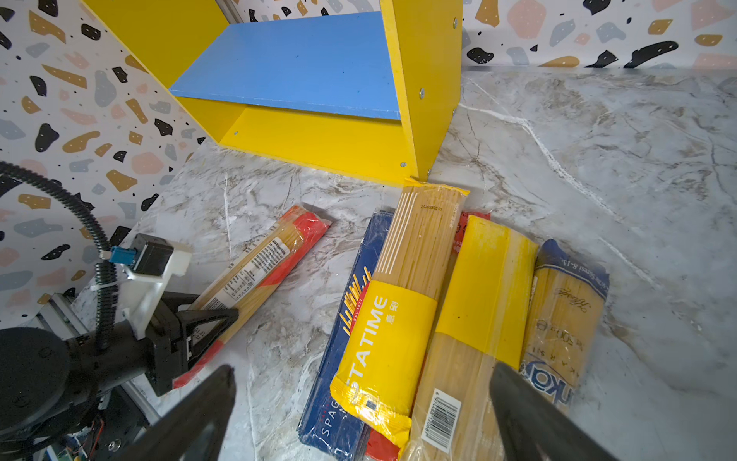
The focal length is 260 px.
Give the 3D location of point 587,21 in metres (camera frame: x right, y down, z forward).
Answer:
(0.340, -0.304, 0.410)

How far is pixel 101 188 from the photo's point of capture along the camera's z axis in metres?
0.565

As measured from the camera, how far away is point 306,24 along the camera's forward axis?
454mm

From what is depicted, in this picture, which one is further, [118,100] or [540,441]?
[118,100]

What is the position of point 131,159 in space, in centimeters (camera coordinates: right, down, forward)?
(-55.3, -15.5, 59.6)

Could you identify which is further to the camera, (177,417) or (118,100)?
(118,100)

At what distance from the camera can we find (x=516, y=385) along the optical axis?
0.082 meters

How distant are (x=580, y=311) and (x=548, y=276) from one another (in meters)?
0.038

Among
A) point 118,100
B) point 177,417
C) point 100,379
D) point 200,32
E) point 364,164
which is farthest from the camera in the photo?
point 118,100

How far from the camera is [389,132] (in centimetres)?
46.6

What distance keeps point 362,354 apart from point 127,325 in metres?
0.243

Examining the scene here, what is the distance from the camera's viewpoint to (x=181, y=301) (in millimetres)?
315

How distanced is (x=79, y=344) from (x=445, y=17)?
493 millimetres

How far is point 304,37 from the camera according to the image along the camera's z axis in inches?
17.09

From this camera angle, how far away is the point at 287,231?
15.13 inches

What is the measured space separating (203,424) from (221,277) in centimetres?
31.0

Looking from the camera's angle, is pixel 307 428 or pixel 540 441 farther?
pixel 307 428

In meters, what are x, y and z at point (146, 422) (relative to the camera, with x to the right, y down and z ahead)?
(-0.307, 0.249, 0.357)

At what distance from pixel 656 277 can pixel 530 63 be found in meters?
0.395

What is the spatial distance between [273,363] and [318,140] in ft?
1.228

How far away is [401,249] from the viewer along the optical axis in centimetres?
31.1

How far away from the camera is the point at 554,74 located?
441 millimetres

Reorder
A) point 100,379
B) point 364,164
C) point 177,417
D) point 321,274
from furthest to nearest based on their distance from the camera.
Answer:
point 364,164, point 321,274, point 100,379, point 177,417
